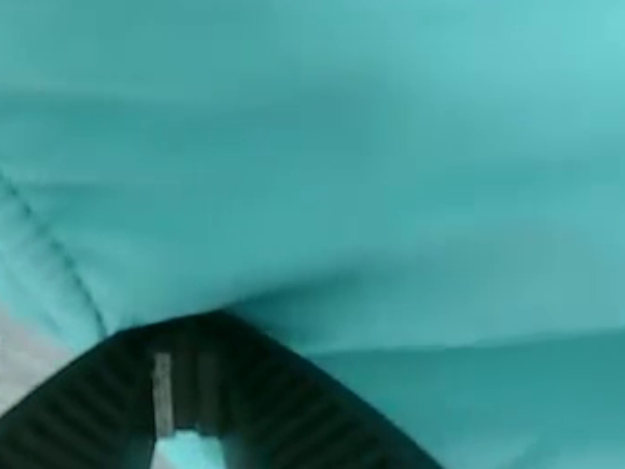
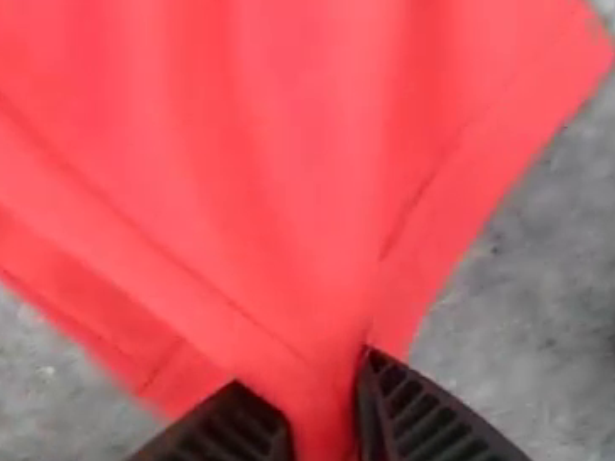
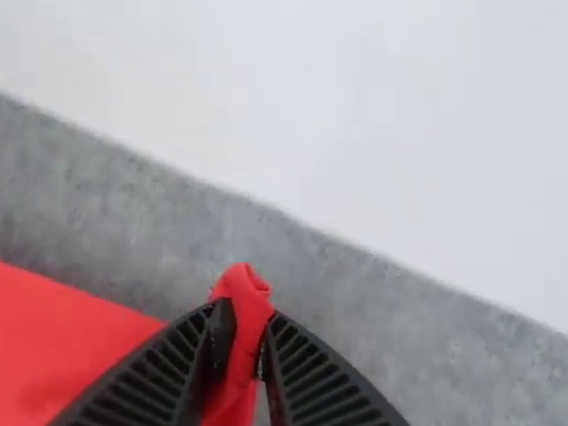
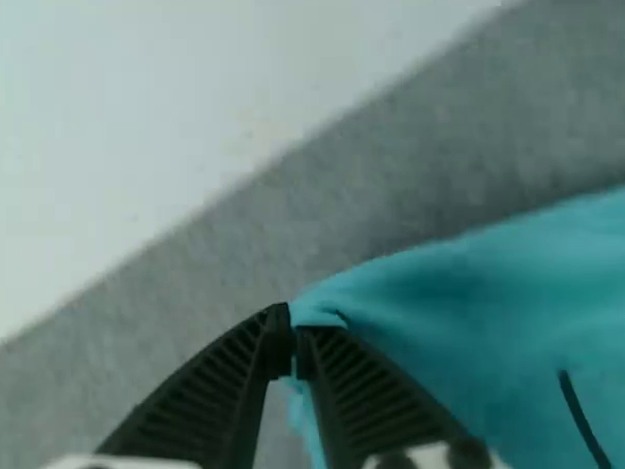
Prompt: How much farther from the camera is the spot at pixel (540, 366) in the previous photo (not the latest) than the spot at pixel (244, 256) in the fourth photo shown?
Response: 1.9 inches

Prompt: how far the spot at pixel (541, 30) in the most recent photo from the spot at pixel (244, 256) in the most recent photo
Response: approx. 9.6 inches

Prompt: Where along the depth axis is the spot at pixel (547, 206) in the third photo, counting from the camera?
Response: approx. 11.3 inches

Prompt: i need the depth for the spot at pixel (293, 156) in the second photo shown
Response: approx. 6.5 inches

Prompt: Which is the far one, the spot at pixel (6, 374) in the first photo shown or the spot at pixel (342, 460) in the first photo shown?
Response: the spot at pixel (6, 374) in the first photo shown

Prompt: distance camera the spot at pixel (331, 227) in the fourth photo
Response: approx. 11.2 inches

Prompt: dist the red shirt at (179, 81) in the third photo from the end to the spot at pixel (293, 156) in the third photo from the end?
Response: approx. 1.1 inches

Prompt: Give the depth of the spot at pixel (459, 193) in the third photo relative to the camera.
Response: approx. 11.4 inches

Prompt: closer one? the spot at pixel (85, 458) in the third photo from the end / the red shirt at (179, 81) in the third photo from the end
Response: the red shirt at (179, 81) in the third photo from the end

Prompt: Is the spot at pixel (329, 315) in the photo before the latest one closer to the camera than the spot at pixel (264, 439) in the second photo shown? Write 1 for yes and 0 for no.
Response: 0

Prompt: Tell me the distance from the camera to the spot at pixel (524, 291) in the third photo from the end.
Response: approx. 8.5 inches

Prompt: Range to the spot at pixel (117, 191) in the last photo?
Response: approx. 11.6 inches

